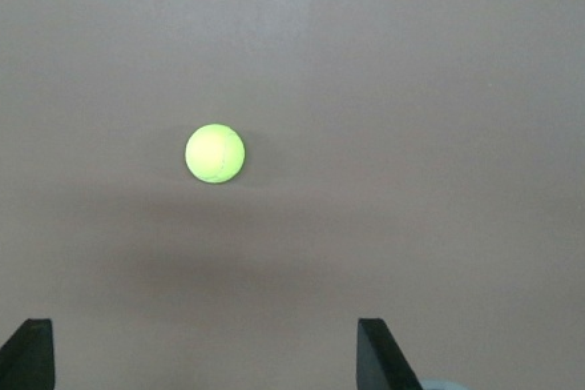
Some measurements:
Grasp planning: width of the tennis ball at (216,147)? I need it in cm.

6.5 centimetres

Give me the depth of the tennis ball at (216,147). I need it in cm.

56.2 centimetres

